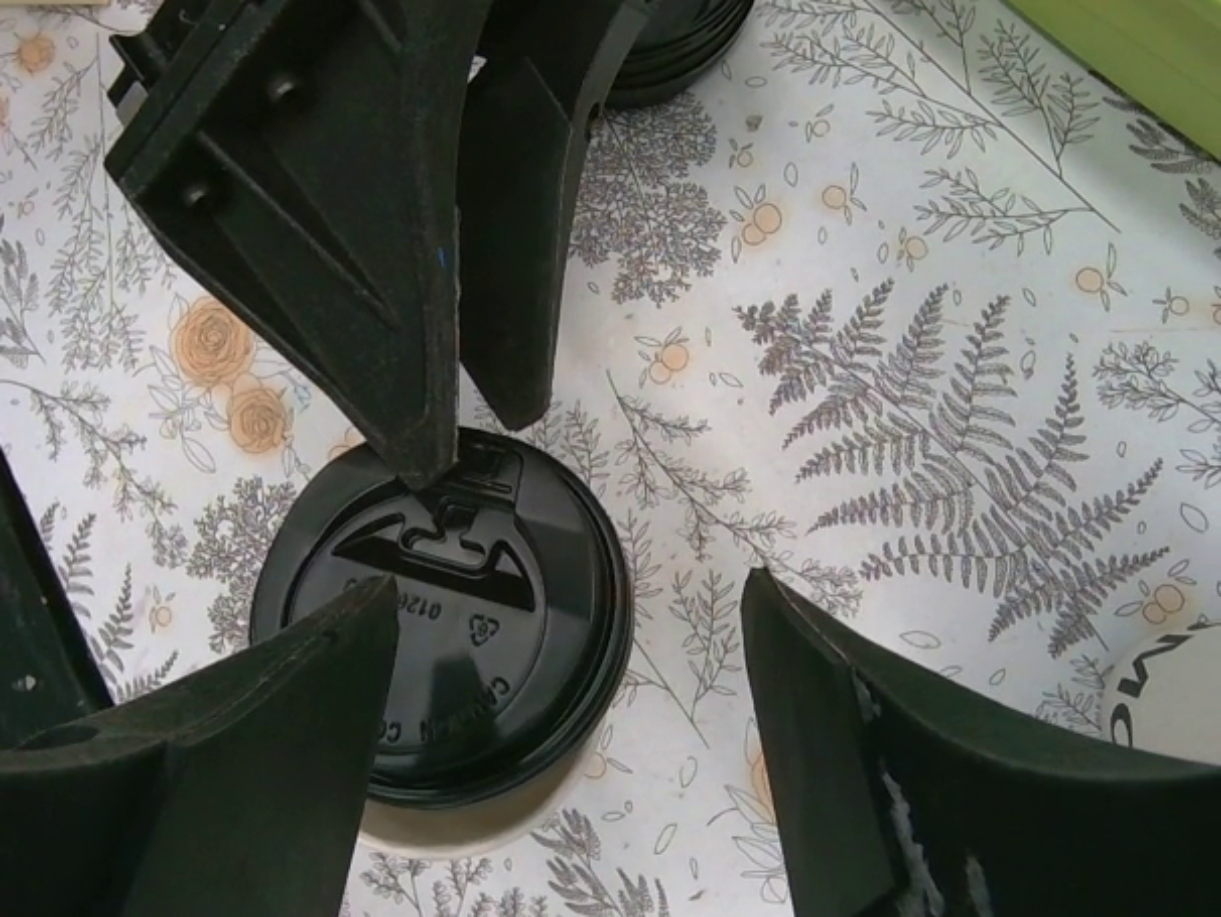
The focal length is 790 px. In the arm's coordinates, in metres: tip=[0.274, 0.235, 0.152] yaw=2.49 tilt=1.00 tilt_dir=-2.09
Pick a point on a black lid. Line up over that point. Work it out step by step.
Black lid: pixel (506, 563)
Spot straight below the gripper: (592, 593)
Offset right in the picture ~ -0.018 m
Offset up in the picture ~ 0.007 m
Picture right, in the arm's axes = (cos(yaw), sin(yaw)) = (cos(2.49), sin(2.49)) = (-0.795, 0.606)
Picture up, in the arm's axes = (-sin(yaw), cos(yaw)) = (-0.606, -0.795)
Move = offset right * picture right + offset up * picture up = -0.018 * (-0.795, 0.606) + 0.007 * (-0.606, -0.795) = (0.010, -0.016) m
Goal = tip + move = (0.274, 0.235) + (0.010, -0.016) = (0.284, 0.219) m
Length of the move = sqrt(0.010**2 + (-0.016)**2) = 0.019 m
Lined up already (within 0.02 m)? 0.019 < 0.02, so yes
